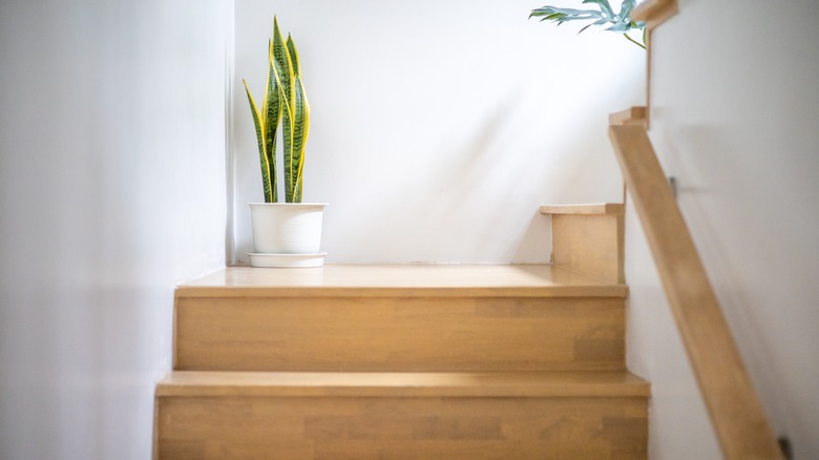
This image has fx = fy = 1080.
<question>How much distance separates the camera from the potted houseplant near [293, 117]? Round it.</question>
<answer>252 centimetres</answer>
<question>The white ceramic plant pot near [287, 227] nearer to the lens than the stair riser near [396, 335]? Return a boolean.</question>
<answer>false</answer>
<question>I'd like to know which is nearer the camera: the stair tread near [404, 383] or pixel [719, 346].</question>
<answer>pixel [719, 346]</answer>
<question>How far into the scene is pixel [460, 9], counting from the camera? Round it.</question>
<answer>287 centimetres</answer>
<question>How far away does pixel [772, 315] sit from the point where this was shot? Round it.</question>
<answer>157 centimetres</answer>
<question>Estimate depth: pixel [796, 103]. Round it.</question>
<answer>153 centimetres</answer>
